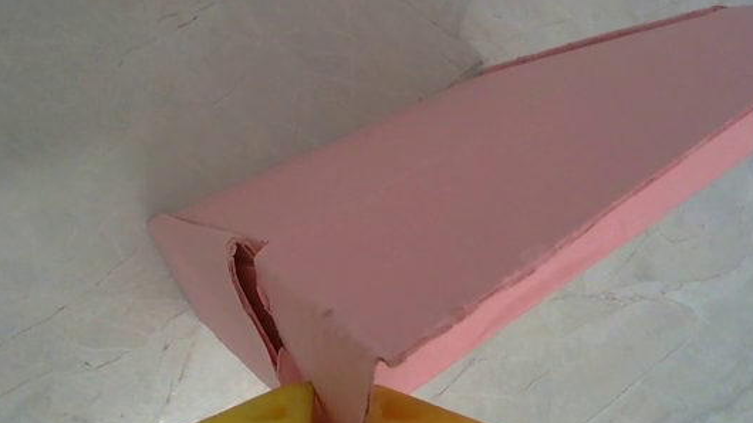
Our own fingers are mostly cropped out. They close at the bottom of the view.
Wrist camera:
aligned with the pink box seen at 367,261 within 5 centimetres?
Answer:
Yes.
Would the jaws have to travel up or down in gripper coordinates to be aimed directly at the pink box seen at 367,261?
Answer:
Up.
